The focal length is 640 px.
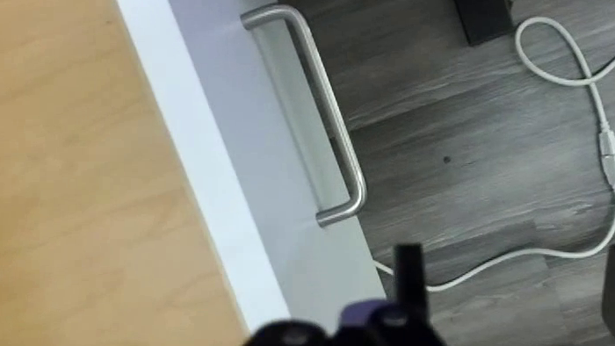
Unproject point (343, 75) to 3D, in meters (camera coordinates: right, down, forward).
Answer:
(0.060, -0.157, 1.050)

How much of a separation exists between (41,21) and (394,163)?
2.423 feet

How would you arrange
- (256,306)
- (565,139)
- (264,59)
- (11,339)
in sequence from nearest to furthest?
1. (256,306)
2. (264,59)
3. (11,339)
4. (565,139)

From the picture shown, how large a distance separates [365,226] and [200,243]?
0.724m

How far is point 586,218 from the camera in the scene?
998 mm

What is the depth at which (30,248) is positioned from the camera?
1.275 ft

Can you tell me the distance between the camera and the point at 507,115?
1.004 meters

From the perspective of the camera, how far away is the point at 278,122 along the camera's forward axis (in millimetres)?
320

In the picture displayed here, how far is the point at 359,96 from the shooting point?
3.442 feet

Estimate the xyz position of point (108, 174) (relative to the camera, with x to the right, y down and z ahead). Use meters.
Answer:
(-0.107, 0.001, 0.373)

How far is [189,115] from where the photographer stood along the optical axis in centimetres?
24.7

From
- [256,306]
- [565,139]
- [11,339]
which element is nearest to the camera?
[256,306]

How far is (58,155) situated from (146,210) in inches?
2.22

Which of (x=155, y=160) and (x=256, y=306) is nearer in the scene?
(x=256, y=306)

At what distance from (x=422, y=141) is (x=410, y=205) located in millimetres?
107

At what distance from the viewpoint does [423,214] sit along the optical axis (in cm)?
105.0

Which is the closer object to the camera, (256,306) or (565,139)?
(256,306)

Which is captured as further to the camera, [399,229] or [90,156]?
[399,229]

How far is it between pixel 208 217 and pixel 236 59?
0.260 ft

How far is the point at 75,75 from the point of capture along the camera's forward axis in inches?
14.54

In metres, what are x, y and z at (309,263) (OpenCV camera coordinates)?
(0.001, 0.041, 0.291)

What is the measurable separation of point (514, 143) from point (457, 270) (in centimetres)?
23.1

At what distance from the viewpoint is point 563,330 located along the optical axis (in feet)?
3.369
